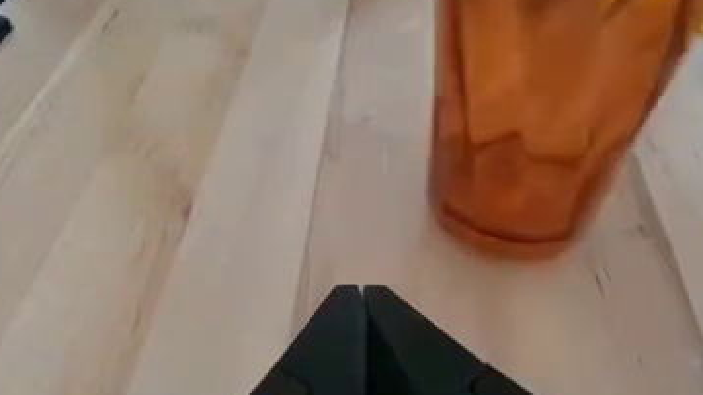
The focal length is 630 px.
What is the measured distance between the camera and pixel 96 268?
219 mm

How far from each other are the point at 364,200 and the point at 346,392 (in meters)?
0.187

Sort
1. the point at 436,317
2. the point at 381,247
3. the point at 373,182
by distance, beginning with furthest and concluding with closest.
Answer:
the point at 373,182
the point at 381,247
the point at 436,317

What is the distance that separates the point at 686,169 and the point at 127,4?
0.972ft

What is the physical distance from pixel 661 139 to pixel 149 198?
227 mm

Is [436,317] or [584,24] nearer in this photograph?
[584,24]

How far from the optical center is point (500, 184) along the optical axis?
8.56 inches

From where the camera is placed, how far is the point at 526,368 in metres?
0.205

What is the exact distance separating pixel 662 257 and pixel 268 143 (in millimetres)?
162

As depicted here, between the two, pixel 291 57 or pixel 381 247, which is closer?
pixel 381 247

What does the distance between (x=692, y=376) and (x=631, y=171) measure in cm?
9.9

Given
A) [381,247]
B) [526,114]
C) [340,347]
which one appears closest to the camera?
[340,347]

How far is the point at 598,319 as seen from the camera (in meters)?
0.221

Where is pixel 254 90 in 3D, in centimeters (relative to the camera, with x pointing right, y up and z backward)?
(-4.7, 5.1, -30.1)

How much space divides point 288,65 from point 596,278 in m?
0.176

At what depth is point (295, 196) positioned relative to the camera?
0.829 feet

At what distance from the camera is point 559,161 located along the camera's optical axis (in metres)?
0.207

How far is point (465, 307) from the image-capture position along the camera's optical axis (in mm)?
220

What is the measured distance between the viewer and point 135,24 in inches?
13.28

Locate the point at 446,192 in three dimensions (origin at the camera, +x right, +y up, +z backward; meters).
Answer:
(0.034, 0.002, -0.235)

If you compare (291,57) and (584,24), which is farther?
(291,57)

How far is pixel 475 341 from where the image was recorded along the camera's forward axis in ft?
0.692

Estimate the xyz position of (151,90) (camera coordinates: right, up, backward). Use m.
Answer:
(-0.095, 0.050, -0.295)
